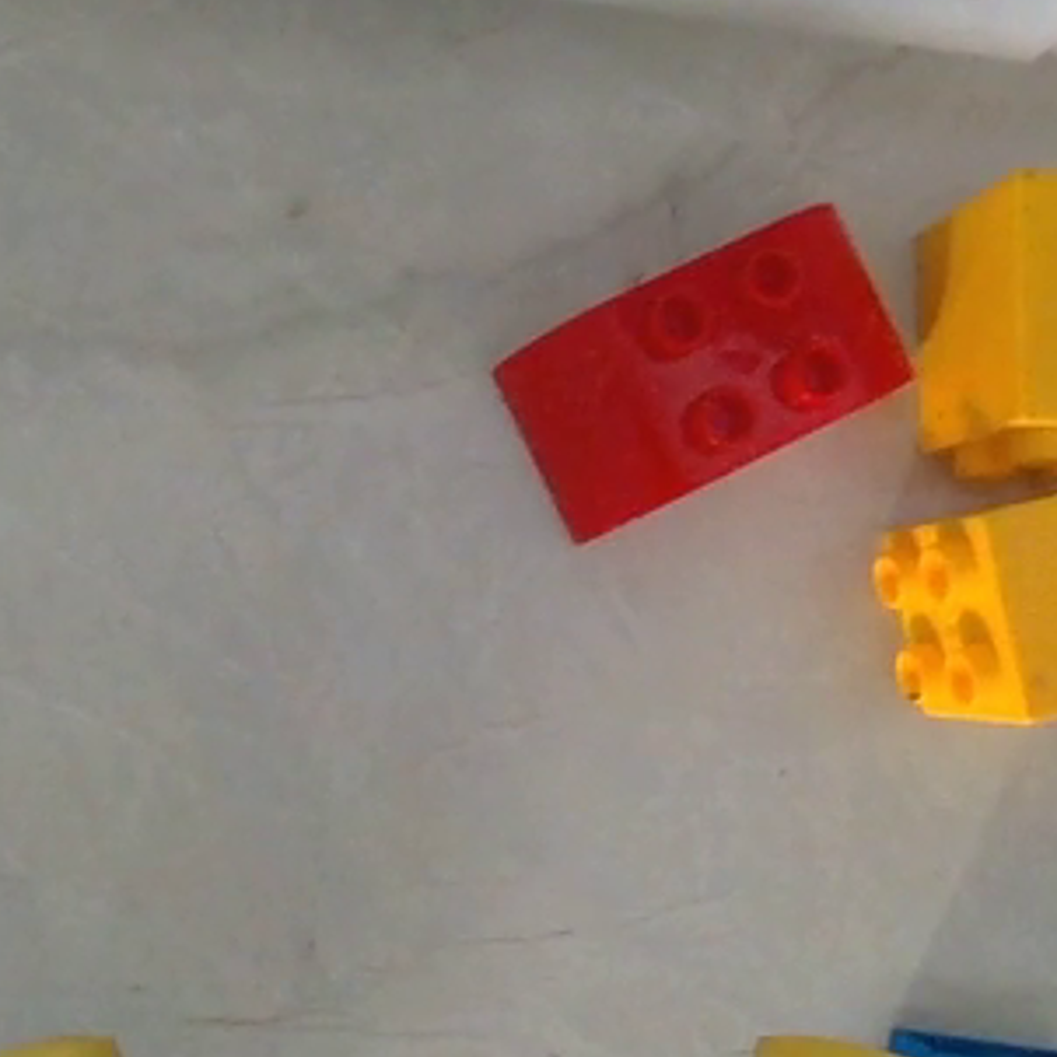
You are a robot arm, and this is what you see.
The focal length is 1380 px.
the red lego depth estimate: 209mm
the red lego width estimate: 30mm
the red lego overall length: 59mm
